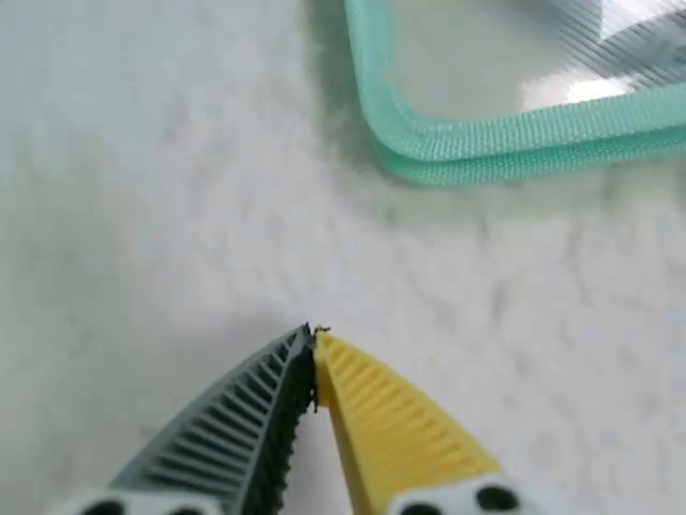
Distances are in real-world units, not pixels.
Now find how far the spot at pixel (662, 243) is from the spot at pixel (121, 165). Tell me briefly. roughly 7.1 inches
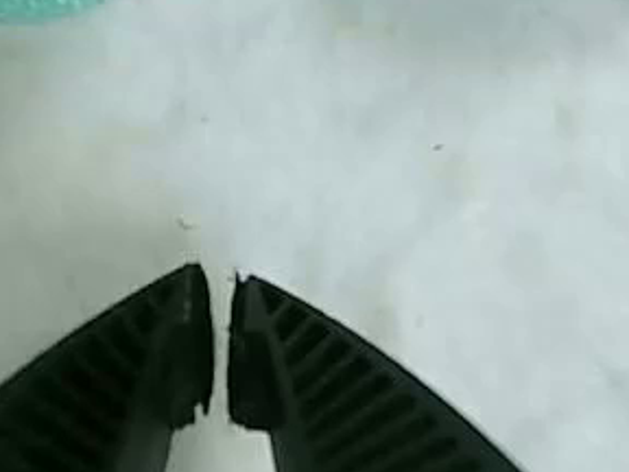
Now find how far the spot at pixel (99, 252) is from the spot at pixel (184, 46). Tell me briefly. roughly 1.5 inches
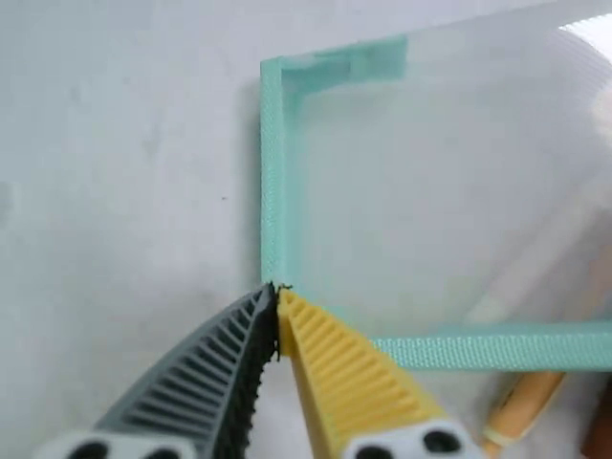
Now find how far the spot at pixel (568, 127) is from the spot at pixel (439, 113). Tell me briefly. roughly 2.1 inches
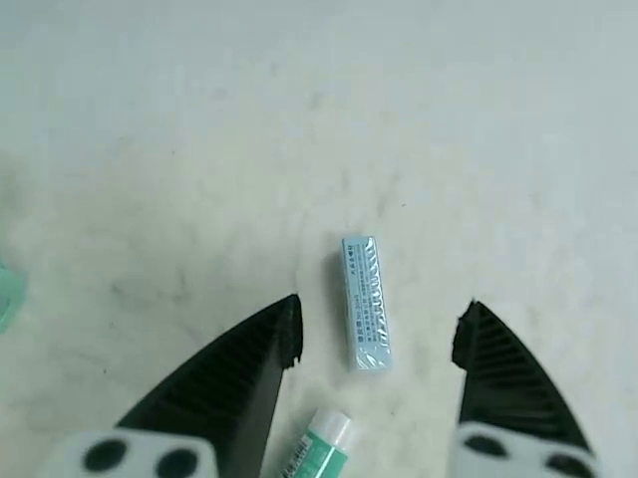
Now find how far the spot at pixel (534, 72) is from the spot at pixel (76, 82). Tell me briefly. roughly 10.9 inches
